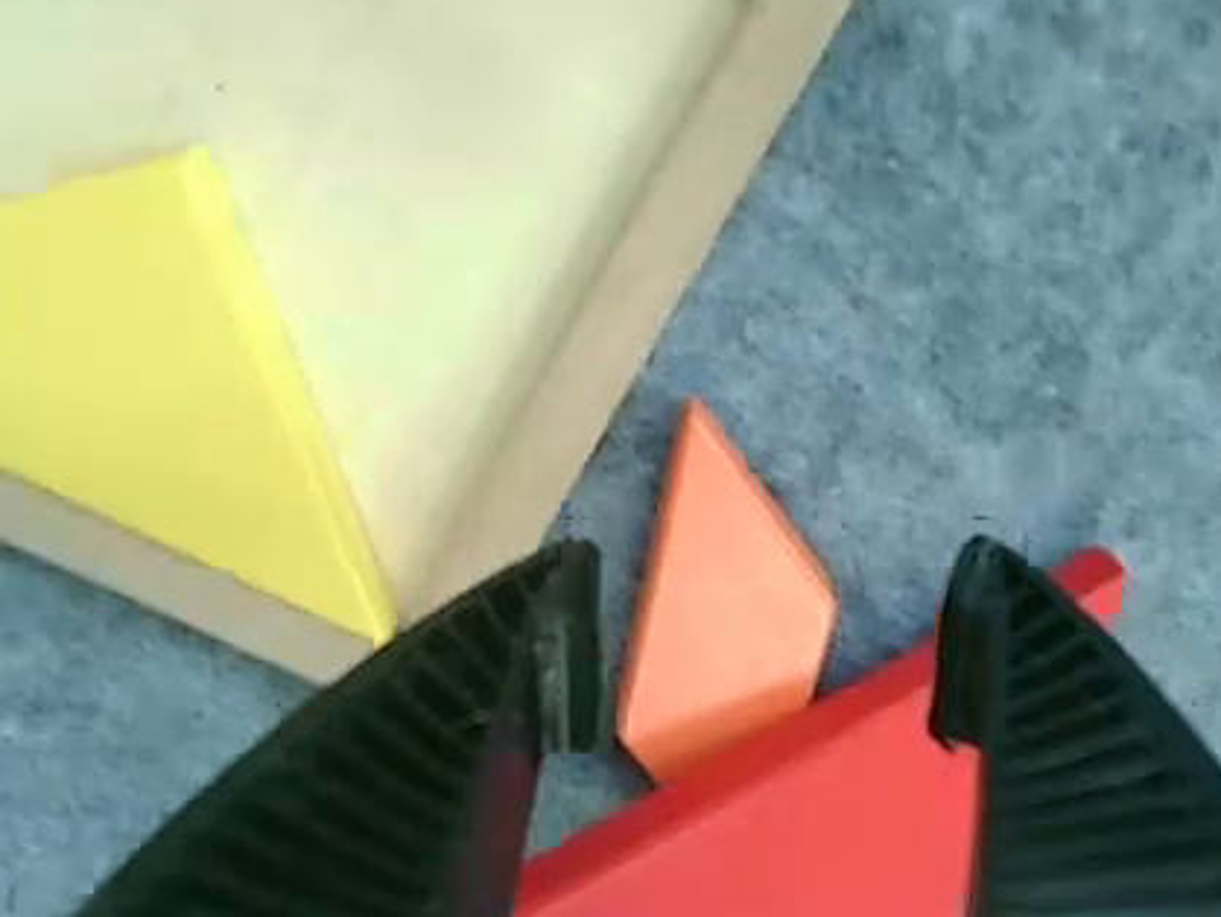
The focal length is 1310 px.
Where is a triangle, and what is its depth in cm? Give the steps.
Position in the image: (80, 334)
Opposite edges: (45, 487), (201, 150)
Apparent size = sqrt((201 - 45)^2 + (487 - 150)^2) = 371 px
True size ≈ 4.7 cm
Distance = focal length * true size / apparent size = 1310 * 4.7 / 371 = 16.6 cm
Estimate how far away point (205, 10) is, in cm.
15.4
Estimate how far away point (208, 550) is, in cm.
16.8
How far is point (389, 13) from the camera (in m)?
0.154
